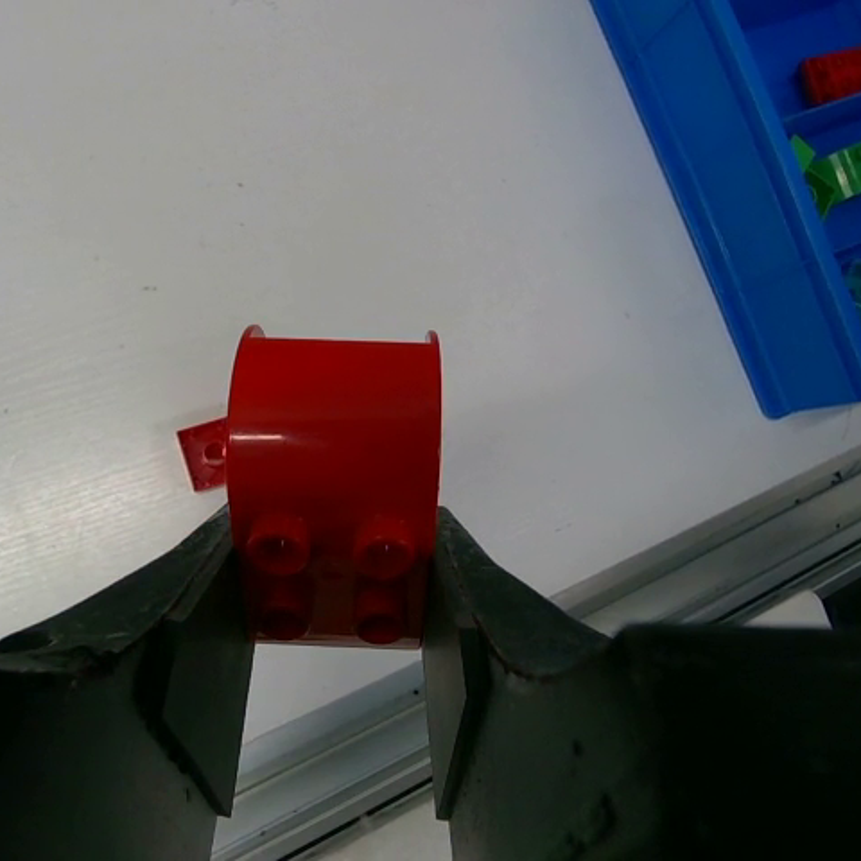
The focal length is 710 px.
* **the red rounded brick @ (332, 449) - width:** 3.2 cm
* **nearest to cam (the lone red brick @ (843, 72)|the red rounded brick @ (332, 449)):** The red rounded brick
* **spatial distance the red rounded brick @ (332, 449) to the lone red brick @ (843, 72):** 54.1 cm
* **the blue tray @ (707, 162) distance to camera:** 41.8 cm
